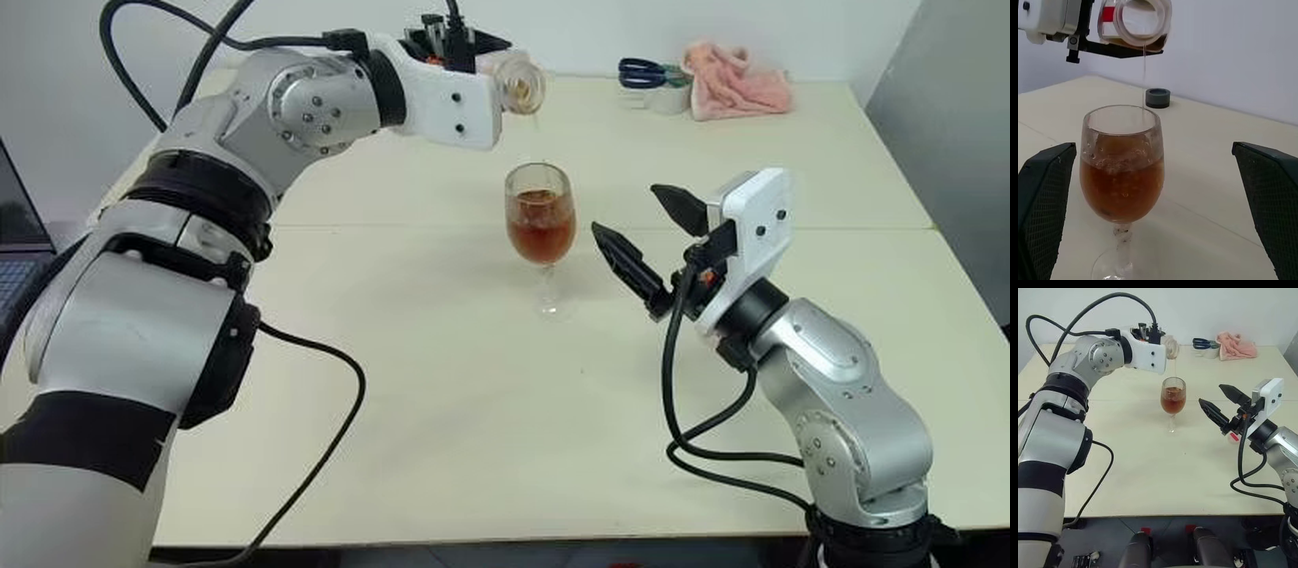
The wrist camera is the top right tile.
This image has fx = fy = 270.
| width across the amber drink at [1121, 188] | 3 in |
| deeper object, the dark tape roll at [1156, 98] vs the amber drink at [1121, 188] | the dark tape roll |
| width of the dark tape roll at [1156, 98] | 3 in |
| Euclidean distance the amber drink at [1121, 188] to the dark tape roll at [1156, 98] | 20 in |
